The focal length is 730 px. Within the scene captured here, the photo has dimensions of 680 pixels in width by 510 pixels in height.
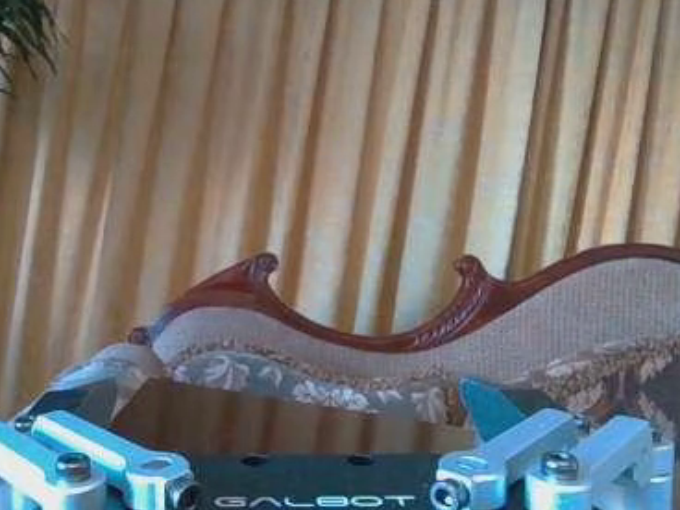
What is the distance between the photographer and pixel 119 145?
248.4 centimetres

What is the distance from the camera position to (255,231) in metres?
2.541

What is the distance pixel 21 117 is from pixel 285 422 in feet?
6.829

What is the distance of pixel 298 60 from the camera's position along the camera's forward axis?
2517 millimetres

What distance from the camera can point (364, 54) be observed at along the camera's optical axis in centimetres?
253.4

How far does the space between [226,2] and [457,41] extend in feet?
2.672

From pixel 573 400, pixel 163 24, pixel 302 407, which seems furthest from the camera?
pixel 163 24

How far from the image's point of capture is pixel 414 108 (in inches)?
100.77

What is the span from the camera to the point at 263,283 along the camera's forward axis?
201.6 centimetres

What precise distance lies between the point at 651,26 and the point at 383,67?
95.2 cm

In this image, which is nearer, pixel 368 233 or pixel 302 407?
pixel 302 407

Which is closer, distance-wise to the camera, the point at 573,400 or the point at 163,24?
the point at 573,400

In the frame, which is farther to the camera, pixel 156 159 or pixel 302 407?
pixel 156 159

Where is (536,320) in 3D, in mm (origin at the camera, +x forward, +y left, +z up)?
(2057, -525, -175)

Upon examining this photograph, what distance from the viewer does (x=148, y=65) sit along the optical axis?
2475mm

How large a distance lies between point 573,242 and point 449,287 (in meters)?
0.468

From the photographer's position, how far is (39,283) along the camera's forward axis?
247.6 centimetres

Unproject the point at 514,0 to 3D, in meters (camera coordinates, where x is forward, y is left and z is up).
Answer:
(2.559, -0.596, 0.880)

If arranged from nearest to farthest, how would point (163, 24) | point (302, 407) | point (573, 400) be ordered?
1. point (302, 407)
2. point (573, 400)
3. point (163, 24)

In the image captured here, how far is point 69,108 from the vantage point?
8.069ft

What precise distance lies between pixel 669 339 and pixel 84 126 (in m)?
1.909

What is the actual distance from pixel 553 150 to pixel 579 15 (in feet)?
1.569

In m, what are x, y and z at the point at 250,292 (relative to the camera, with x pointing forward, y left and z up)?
(2.008, 0.251, -0.103)
